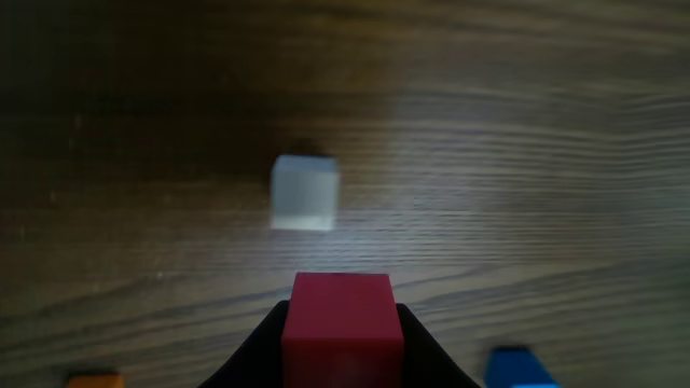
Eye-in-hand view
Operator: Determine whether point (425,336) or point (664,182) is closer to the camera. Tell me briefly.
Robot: Point (425,336), it seems.
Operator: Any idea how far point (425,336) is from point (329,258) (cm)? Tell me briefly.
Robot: Estimated: 10.8 cm.
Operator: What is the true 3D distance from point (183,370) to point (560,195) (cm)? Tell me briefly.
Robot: roughly 22.5 cm
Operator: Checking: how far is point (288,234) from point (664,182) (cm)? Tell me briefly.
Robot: Looks like 20.0 cm.
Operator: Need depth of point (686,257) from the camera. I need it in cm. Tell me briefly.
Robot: Close to 19.9 cm.
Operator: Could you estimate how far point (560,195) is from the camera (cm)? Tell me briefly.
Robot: 18.1 cm from the camera.
